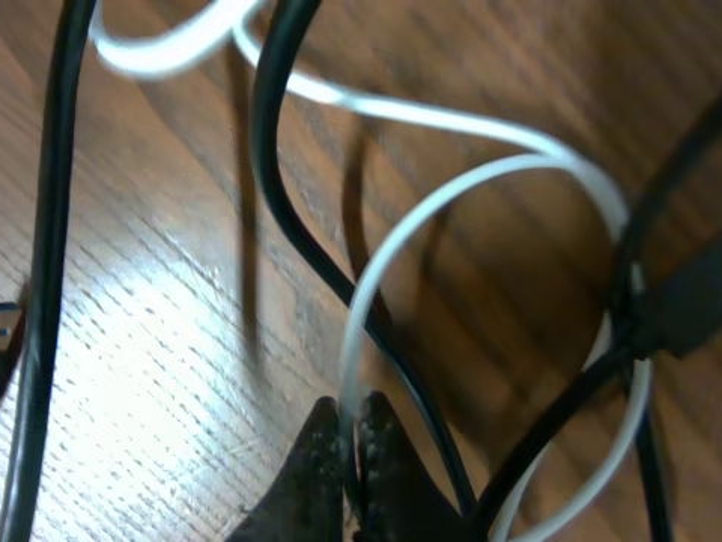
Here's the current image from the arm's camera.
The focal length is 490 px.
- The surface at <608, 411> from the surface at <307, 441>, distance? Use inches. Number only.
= 3.4
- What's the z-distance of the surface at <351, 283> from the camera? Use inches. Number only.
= 4.7
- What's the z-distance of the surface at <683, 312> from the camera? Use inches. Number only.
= 4.3
